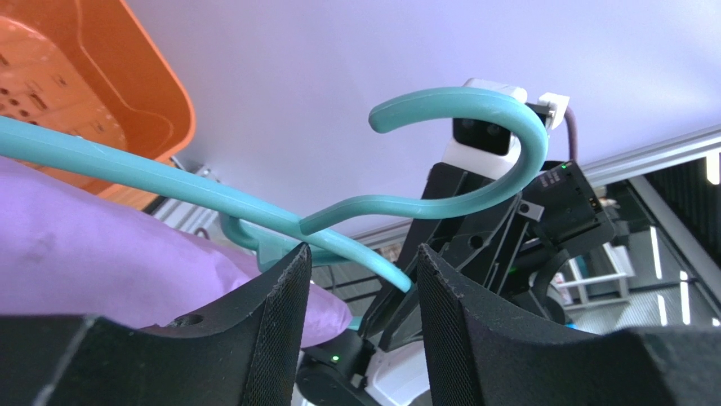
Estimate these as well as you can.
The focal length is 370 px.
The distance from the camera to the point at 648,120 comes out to 552 mm.
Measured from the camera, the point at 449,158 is 241 mm away.
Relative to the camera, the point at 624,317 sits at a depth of 3751 mm.
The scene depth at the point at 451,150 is 241 mm.
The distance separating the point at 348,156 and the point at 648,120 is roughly 478 mm.
